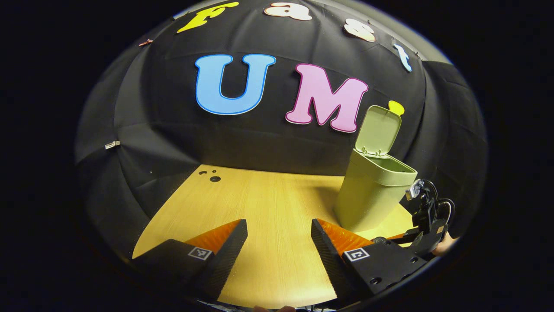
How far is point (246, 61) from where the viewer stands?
384 millimetres

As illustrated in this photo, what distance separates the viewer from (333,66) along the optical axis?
42.7 cm

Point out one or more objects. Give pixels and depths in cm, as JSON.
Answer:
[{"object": "wooden table", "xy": [268, 203], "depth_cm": 51.0}]

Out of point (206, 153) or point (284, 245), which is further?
point (206, 153)

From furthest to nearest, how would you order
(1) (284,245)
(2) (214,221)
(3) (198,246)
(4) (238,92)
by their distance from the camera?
(4) (238,92) > (2) (214,221) > (1) (284,245) > (3) (198,246)

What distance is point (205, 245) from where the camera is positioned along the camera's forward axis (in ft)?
0.268

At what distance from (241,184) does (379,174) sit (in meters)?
0.543

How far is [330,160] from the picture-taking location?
0.685 meters

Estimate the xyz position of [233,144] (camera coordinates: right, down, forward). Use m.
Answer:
(-0.207, -0.078, 0.608)

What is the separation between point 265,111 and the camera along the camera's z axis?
51.9 cm

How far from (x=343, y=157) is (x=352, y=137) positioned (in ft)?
0.423

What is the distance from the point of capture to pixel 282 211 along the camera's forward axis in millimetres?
475

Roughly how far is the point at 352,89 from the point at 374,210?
0.557m

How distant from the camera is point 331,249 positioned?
80 millimetres

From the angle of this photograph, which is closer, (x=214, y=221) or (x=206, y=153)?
(x=214, y=221)

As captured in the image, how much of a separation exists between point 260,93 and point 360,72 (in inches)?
19.18

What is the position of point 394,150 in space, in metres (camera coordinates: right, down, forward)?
(0.770, -0.067, 0.675)

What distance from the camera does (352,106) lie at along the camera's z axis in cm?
52.1
